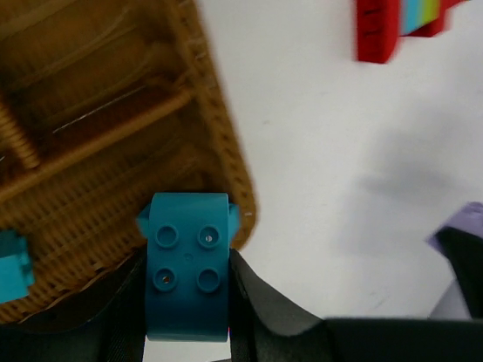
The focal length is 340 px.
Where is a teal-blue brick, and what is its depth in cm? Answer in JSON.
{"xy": [189, 228], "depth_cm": 13.2}
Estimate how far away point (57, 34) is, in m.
0.19
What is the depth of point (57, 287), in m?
0.25
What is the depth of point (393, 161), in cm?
39.5
